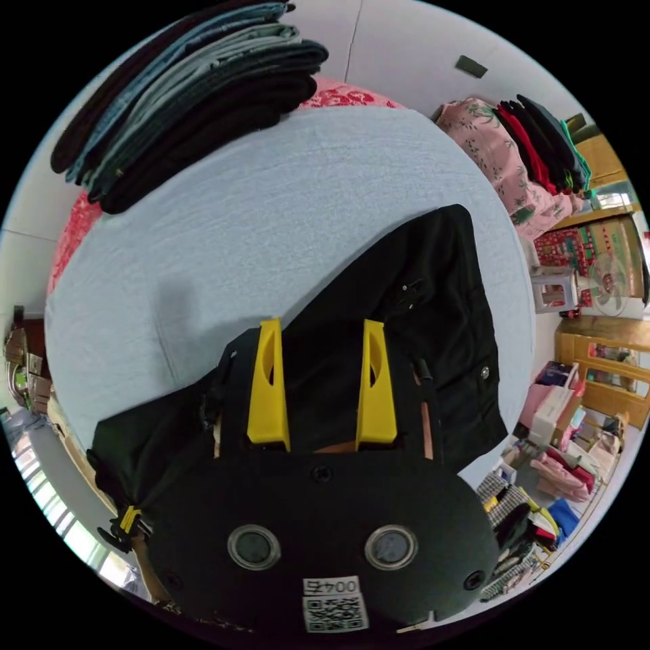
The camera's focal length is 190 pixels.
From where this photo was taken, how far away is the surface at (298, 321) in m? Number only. 0.244
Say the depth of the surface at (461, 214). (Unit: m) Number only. 0.227
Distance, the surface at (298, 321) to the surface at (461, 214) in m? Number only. 0.320
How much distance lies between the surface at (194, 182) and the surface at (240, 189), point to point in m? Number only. 0.097
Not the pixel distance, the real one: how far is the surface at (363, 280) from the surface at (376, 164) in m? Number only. 0.205
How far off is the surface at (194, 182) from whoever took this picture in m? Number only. 0.212
